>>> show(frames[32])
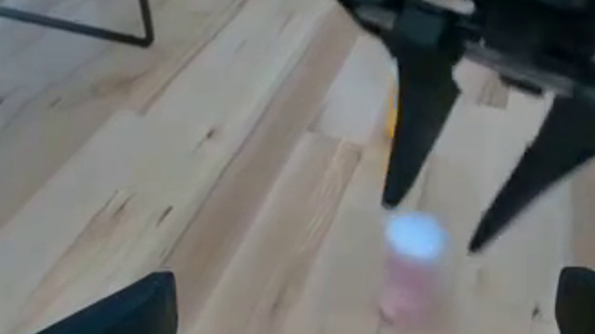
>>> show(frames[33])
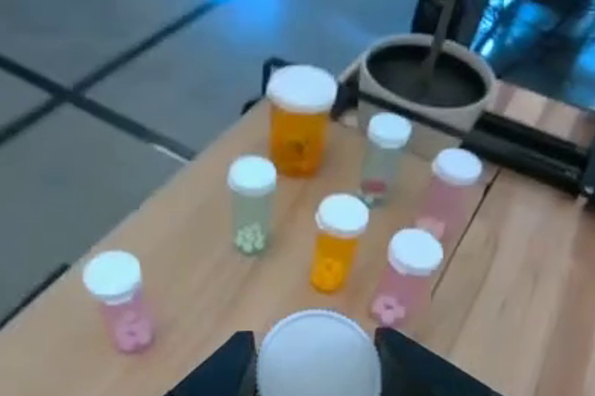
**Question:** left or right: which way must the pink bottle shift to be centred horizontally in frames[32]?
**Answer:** left

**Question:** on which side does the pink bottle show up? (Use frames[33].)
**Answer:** left

